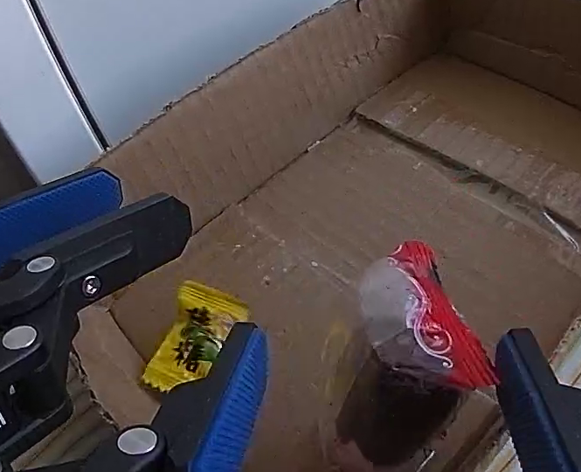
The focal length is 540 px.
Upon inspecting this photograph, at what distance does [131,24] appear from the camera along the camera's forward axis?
0.25 meters

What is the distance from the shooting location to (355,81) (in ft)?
0.90

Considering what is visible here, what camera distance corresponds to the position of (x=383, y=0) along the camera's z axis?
10.45 inches

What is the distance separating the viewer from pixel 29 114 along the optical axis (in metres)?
0.23

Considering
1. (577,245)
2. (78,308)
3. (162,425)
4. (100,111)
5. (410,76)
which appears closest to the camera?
(162,425)

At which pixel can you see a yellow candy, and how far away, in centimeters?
(191, 338), 19.5 centimeters

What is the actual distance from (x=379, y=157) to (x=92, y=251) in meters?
0.17

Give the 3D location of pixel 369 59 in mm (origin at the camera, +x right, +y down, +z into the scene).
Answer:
(41, -95, 277)

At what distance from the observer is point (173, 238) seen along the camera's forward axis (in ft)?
0.48

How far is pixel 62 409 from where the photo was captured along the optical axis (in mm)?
88

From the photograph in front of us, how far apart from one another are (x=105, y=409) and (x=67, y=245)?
0.05 m

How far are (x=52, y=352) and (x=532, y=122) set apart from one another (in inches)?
9.62

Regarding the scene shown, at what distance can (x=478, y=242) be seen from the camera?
0.706ft

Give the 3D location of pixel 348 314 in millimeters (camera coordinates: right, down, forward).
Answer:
(22, 31, 208)

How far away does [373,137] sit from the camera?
26.9 cm

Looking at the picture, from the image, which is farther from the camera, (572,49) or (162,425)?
(572,49)

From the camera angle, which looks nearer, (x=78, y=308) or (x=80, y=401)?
(x=78, y=308)

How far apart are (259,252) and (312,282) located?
0.03 metres
